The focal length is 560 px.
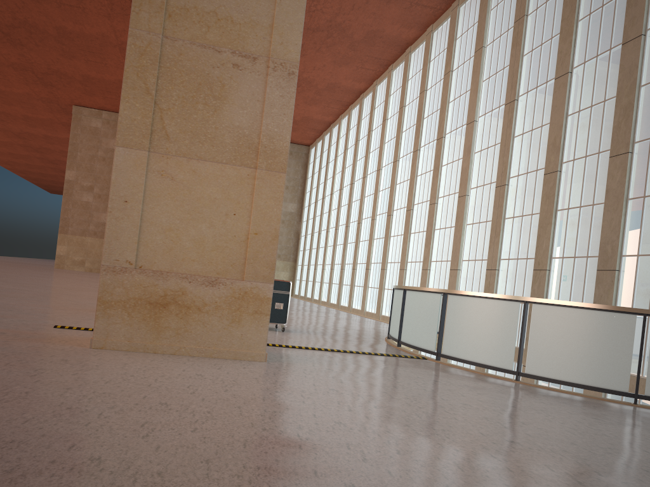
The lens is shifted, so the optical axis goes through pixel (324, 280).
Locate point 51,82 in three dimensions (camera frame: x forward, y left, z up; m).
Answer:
(52.30, 25.50, 18.41)

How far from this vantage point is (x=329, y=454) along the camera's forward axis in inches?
203

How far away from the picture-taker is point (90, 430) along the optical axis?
5.06 metres

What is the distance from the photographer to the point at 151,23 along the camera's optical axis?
32.2 ft

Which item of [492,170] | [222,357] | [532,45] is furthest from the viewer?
[492,170]

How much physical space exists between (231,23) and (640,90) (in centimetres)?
1273

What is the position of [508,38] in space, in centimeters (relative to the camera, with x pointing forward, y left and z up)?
(2437, -795, 1051)

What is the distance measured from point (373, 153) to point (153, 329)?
33781 mm

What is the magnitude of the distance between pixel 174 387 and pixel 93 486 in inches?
136

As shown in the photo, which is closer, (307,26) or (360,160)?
(307,26)

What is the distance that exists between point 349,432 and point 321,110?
4830cm

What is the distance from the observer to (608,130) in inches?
697

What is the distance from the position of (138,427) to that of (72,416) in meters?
0.68

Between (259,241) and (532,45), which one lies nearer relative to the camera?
(259,241)

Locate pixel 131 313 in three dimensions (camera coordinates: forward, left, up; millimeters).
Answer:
(9828, 3393, -583)

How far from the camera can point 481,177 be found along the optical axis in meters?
25.3

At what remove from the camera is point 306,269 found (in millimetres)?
59801

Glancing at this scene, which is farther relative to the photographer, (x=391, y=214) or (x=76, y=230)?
(x=76, y=230)

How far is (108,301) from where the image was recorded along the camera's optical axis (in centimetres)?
974

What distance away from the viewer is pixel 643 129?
642 inches

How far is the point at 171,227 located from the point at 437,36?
1071 inches

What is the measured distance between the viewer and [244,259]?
33.8ft

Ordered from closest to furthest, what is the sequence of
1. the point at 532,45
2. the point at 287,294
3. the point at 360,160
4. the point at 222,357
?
the point at 222,357 → the point at 287,294 → the point at 532,45 → the point at 360,160
